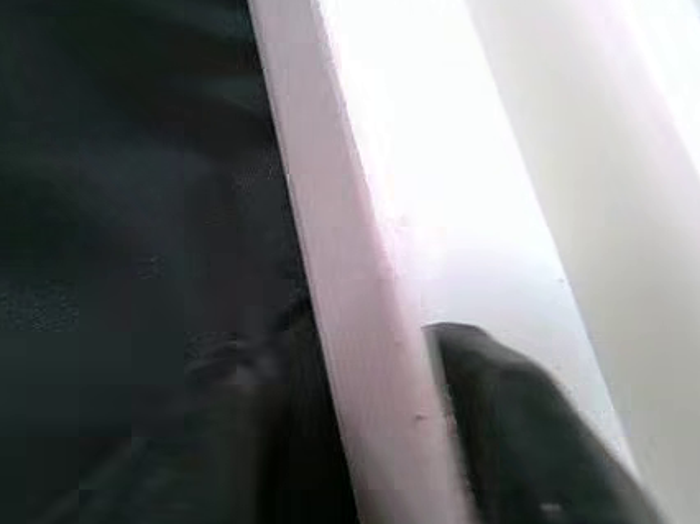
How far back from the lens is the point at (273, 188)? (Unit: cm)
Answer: 12.8 centimetres
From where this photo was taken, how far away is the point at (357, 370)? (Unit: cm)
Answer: 9.4 centimetres
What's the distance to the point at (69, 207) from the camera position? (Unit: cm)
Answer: 11.5 centimetres
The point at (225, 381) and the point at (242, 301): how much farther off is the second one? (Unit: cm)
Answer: 4.0 centimetres
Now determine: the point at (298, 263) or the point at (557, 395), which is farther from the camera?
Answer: the point at (298, 263)
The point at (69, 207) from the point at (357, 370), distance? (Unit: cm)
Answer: 6.0 centimetres
